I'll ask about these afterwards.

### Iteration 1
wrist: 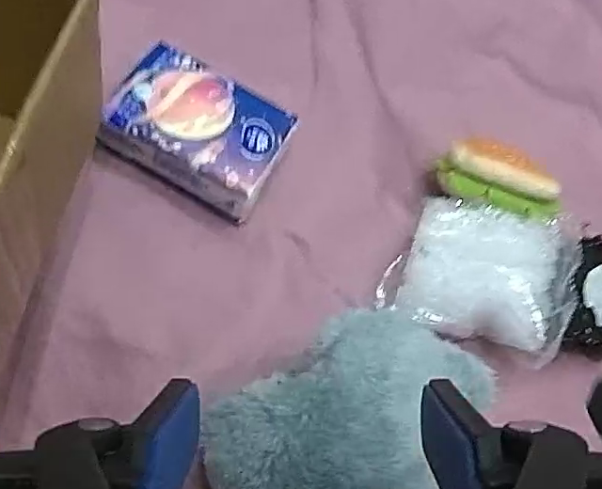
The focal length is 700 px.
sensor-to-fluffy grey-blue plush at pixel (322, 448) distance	0.189 metres
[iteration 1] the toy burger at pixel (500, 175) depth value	0.306 metres

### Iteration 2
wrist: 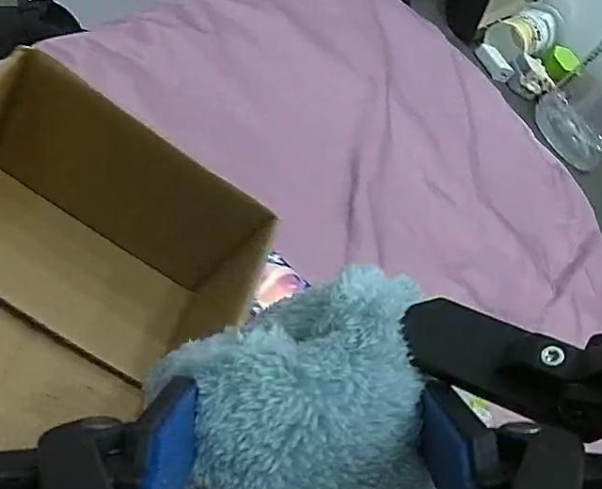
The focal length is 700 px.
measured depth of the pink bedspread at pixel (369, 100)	0.591 metres
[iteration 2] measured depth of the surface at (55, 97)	0.321 metres
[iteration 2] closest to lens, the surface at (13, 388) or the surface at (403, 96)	the surface at (13, 388)
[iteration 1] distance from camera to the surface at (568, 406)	0.289 metres
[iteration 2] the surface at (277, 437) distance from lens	0.132 metres
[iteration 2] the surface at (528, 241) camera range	0.635 metres
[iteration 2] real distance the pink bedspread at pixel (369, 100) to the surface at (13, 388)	0.390 metres
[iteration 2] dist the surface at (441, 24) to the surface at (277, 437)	0.827 metres
